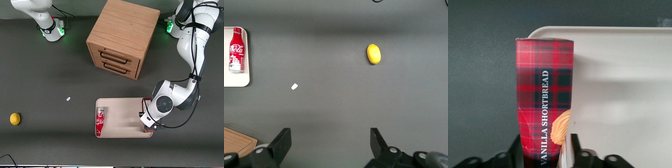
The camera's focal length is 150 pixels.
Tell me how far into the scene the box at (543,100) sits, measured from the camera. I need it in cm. 11.1 centimetres.
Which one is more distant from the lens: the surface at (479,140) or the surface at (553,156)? The surface at (479,140).
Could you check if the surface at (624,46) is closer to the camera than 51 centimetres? Yes.
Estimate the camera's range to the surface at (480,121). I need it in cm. 21.7 centimetres.
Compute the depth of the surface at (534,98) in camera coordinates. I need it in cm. 11.0 centimetres.
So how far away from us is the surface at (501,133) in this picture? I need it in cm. 21.9 centimetres.
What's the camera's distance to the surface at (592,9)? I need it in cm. 21.1 centimetres.
